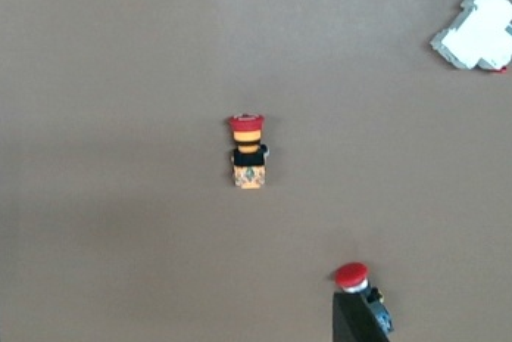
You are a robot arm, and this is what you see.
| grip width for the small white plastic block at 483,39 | 0.068 m |
